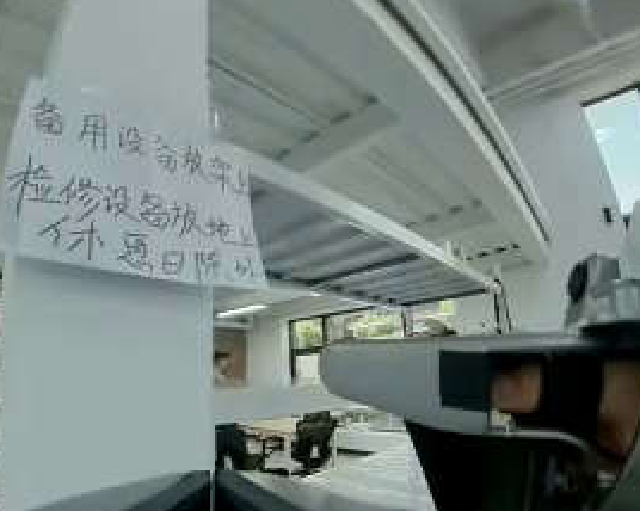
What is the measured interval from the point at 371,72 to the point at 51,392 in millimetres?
1577

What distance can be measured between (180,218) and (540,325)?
17.853ft

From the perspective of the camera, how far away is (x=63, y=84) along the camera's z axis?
301mm

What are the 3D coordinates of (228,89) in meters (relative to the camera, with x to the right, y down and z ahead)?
(-0.434, -0.866, 1.764)

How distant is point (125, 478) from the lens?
0.846 ft

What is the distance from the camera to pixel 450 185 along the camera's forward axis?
3.15 meters

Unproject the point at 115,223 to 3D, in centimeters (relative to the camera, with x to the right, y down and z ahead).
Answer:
(-18.6, -3.4, 29.9)

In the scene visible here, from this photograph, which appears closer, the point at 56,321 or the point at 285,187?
the point at 56,321

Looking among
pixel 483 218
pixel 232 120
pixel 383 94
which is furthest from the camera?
pixel 483 218

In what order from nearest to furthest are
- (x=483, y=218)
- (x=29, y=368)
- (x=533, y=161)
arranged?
1. (x=29, y=368)
2. (x=483, y=218)
3. (x=533, y=161)

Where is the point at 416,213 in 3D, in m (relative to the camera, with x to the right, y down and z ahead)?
(0.944, -0.408, 3.642)

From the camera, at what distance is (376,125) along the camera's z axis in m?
1.97

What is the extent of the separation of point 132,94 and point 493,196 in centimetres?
282.8

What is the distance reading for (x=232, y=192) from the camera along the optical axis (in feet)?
1.48

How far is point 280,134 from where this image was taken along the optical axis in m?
2.21

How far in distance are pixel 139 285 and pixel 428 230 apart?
3734 millimetres

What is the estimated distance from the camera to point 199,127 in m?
0.44

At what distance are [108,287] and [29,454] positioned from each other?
0.548 feet

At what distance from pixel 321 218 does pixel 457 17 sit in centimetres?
578.7

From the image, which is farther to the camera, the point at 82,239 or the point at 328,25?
the point at 328,25

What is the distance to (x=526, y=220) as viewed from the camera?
3271 millimetres

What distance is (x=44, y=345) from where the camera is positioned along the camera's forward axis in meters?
0.23
